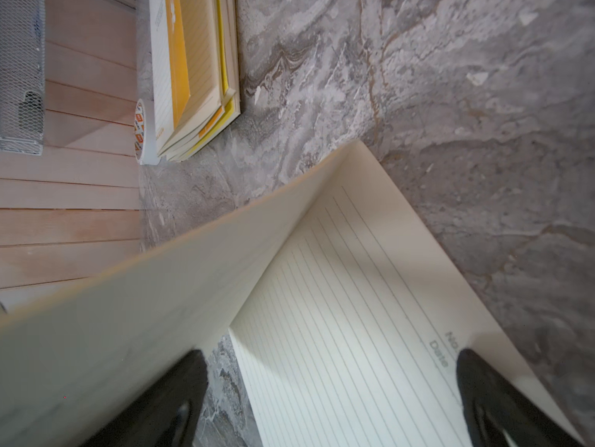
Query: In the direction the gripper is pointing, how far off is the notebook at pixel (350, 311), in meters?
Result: 0.04 m
